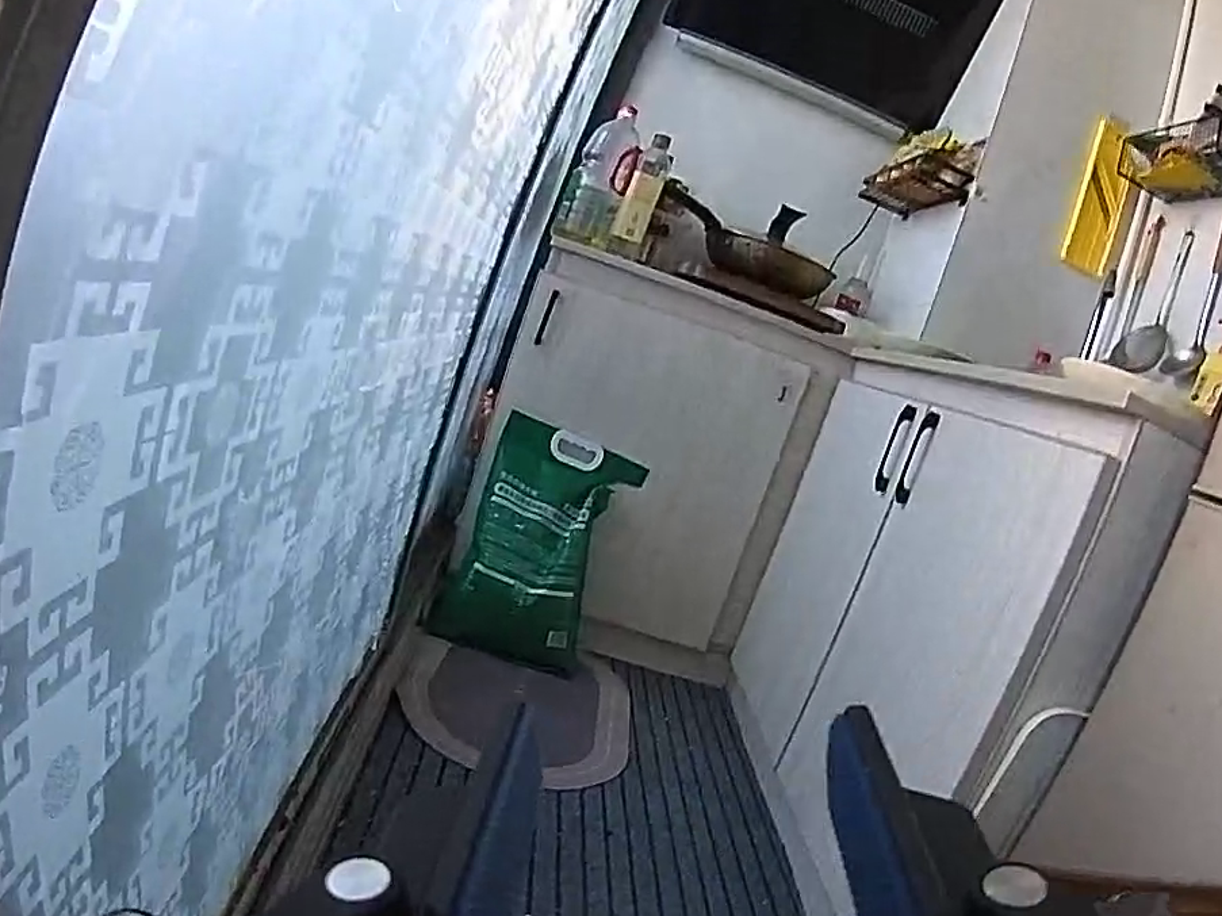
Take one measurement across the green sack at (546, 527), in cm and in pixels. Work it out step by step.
Real size ~ 41.9 cm
Edge pixels: (497, 655), (581, 437)
Size in the image = sqrt((581 - 497)**2 + (655 - 437)**2) = 234 px
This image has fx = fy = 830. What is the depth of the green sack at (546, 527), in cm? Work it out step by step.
Distance from the camera = focal length * real size / size in the image = 830 * 41.9 / 234 = 148.6 cm
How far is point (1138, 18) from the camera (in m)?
1.421
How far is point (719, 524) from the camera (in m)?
1.576
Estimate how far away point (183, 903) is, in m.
0.391
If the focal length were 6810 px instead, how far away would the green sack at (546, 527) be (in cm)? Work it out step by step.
Distance from the camera = focal length * real size / size in the image = 6810 * 41.9 / 234 = 1219.4 cm
